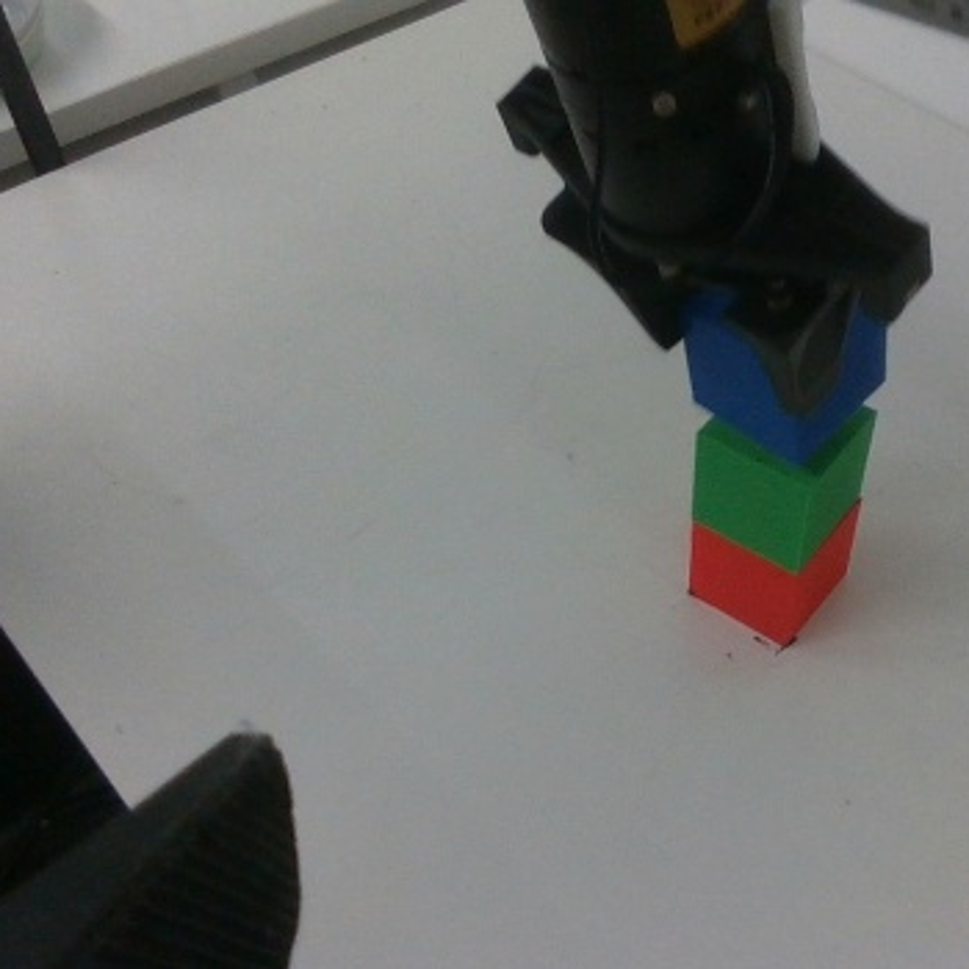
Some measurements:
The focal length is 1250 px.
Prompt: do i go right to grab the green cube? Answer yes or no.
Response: Yes

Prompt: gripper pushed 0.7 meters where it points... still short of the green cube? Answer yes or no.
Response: No

